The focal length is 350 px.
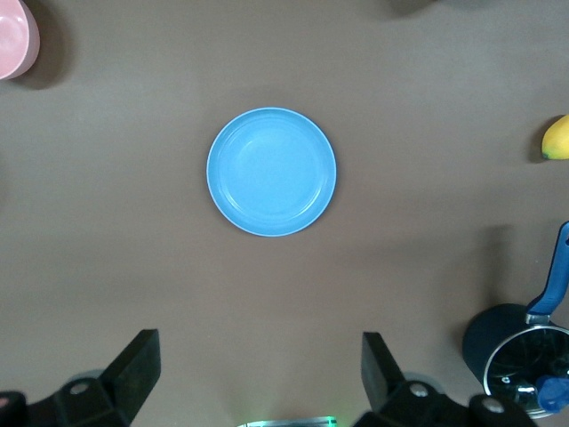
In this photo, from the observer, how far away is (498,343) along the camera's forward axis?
1.763ft

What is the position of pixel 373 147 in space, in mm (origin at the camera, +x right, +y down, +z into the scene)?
(138, -107, 545)

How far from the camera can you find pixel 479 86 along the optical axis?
1.720ft

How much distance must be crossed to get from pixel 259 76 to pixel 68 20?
0.289 meters

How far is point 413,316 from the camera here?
24.17 inches

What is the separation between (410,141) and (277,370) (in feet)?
1.532

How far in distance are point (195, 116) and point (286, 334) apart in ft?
1.326

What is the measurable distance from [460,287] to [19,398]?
25.04 inches

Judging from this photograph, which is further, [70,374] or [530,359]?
[70,374]

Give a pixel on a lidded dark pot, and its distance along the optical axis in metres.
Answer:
[516, 361], 0.565 metres

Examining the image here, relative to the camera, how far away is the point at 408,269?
593mm

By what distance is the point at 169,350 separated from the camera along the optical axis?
62.6 centimetres

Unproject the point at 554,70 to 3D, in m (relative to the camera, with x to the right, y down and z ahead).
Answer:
(0.408, -0.220, 0.520)

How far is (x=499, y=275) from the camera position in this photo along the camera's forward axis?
0.597 m

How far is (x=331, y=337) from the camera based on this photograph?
0.623 m

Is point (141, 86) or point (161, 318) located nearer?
point (141, 86)

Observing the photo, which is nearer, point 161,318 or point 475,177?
point 475,177

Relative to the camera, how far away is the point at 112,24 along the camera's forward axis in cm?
50.0

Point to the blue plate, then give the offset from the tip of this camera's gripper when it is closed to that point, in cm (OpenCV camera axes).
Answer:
[272, 172], offset (-1.2, -12.8, 38.4)
